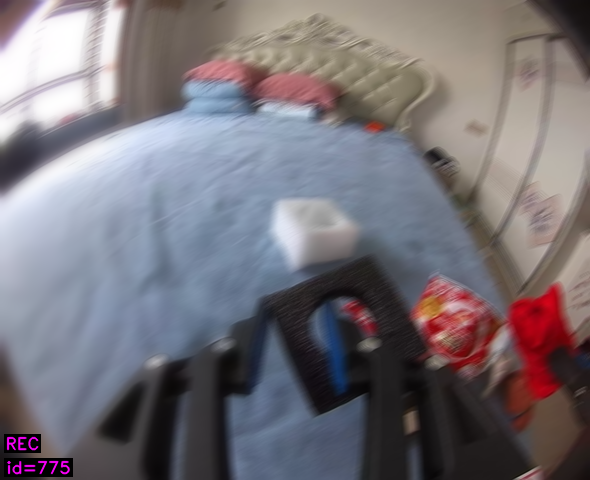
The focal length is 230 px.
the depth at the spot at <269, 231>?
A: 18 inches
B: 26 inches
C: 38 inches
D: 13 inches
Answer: D
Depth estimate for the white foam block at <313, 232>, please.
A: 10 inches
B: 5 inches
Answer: A
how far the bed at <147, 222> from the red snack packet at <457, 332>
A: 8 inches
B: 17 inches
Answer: B
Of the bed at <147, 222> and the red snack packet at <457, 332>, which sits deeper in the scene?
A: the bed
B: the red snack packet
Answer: A
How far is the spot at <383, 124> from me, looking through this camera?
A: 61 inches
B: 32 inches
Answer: A
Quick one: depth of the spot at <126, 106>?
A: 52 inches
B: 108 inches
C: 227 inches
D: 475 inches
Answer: A
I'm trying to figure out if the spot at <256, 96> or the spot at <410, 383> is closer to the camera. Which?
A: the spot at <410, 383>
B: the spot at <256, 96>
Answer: A
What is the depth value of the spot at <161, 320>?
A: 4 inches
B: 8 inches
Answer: B
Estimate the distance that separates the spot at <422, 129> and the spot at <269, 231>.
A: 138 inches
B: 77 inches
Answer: B
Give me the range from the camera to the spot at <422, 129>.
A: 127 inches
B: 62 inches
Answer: B
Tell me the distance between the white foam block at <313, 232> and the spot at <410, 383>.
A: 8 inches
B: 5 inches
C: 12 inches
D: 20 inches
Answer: A
